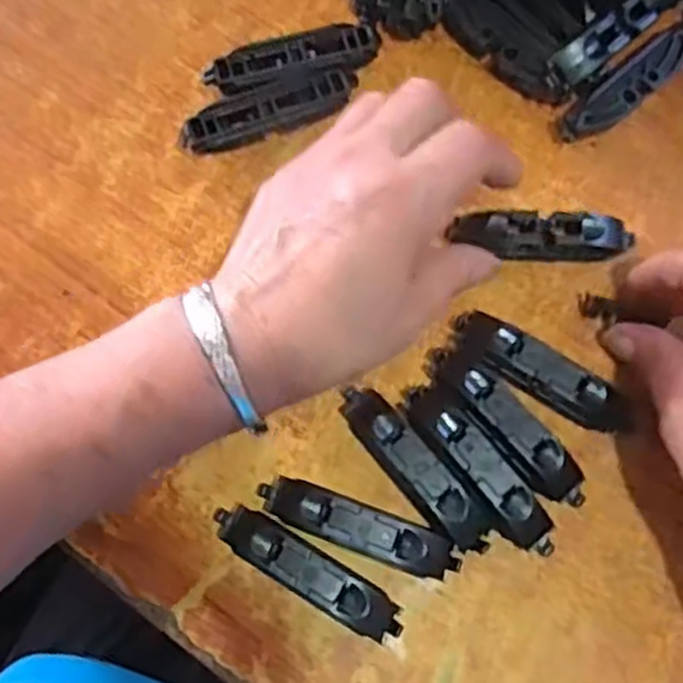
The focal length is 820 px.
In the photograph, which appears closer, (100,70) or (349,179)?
(349,179)

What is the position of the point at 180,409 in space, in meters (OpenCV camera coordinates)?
(-0.055, 0.023, 0.280)

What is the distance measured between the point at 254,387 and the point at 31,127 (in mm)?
185

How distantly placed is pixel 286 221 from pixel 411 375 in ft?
0.322

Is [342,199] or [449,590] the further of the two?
[449,590]

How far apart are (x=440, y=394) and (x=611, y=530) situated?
3.50 inches

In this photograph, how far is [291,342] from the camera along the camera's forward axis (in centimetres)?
28.3

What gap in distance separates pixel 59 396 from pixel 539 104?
0.844 feet

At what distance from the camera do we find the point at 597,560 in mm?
342

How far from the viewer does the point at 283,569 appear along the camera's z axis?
0.318 m

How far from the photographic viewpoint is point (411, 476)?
32.8 cm

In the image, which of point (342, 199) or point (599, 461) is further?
point (599, 461)

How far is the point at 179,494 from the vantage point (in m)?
0.339

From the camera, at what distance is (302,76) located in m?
0.372

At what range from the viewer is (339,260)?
0.280 metres

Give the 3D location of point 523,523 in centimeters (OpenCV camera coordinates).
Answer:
(7.1, 7.1, 33.0)

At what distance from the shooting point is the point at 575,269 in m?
0.374

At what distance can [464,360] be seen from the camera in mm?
344

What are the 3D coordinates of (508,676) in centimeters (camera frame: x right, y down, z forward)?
(6.5, 13.1, 32.9)

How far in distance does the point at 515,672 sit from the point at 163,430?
170mm

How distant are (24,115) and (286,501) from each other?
0.710 ft

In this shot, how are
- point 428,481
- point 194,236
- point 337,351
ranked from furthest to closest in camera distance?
point 194,236 > point 428,481 > point 337,351

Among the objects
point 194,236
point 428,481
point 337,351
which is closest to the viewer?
point 337,351
